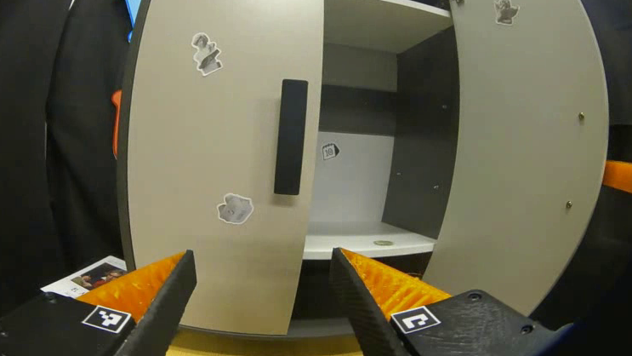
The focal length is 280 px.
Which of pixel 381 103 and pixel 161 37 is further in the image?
pixel 381 103

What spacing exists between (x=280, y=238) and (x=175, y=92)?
25.2cm

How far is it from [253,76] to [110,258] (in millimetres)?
803

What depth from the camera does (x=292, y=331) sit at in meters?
0.45

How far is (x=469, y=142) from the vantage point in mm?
367

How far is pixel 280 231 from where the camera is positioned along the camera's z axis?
348 mm

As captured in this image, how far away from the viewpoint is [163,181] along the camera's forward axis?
12.03 inches

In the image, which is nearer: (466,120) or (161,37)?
(161,37)

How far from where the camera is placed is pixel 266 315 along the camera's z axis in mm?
384

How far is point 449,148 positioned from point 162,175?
44.8 cm

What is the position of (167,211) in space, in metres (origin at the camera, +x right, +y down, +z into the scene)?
(-0.189, 0.056, 0.316)

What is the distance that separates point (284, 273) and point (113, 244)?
657 mm

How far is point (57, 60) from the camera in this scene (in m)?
0.48

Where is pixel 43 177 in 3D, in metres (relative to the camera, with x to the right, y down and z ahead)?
(-0.785, 0.045, 0.500)

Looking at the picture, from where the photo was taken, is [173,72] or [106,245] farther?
[106,245]

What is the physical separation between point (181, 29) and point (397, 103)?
1.677 feet

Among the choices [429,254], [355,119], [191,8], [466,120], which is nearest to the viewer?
[191,8]

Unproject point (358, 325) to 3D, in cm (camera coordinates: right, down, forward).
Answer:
(2.2, 7.5, 10.5)

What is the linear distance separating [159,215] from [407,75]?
0.58 m

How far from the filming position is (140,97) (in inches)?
10.77

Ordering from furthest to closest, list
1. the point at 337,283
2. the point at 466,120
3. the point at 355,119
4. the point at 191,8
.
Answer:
the point at 355,119 > the point at 466,120 > the point at 191,8 > the point at 337,283

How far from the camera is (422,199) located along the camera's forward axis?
1.719 ft

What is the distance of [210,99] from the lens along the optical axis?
294 millimetres
